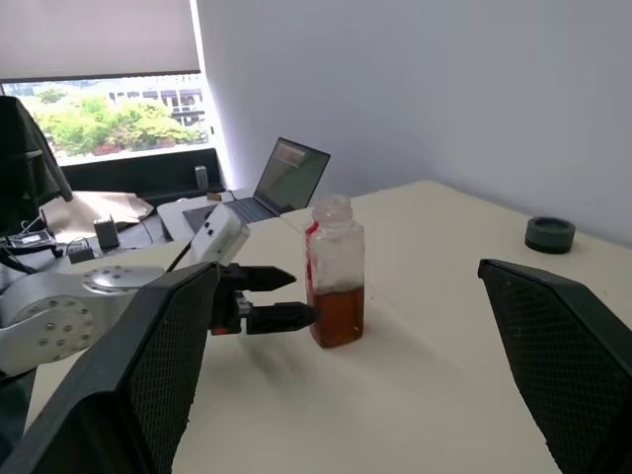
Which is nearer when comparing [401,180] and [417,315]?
[417,315]

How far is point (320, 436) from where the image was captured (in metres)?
0.31

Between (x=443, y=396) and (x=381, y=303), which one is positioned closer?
(x=443, y=396)

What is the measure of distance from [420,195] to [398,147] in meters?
0.20

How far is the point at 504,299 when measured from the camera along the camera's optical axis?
0.09m

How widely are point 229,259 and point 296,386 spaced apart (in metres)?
0.13

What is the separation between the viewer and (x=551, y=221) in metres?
0.60

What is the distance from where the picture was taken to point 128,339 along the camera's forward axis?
0.06m

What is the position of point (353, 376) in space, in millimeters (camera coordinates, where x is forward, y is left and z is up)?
(372, -41, -131)

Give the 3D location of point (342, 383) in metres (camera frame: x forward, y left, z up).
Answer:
(0.365, -0.030, -0.135)

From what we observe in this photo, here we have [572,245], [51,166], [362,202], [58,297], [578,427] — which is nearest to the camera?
[578,427]

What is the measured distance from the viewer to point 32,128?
1.20 m

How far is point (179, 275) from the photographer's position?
0.09m

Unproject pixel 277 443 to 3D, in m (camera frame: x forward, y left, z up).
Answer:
(0.309, 0.025, -0.163)

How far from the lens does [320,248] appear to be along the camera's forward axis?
362 millimetres

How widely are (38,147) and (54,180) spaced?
11.0cm

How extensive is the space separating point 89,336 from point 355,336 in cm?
24.7

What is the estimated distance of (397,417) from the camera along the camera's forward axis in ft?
1.08

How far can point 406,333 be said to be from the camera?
1.396 ft

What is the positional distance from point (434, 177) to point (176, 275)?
88.9cm

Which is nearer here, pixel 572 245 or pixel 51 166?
pixel 572 245

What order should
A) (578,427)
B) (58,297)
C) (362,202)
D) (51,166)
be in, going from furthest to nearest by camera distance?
(51,166) > (362,202) > (58,297) > (578,427)

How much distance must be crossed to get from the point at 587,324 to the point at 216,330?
1.026ft
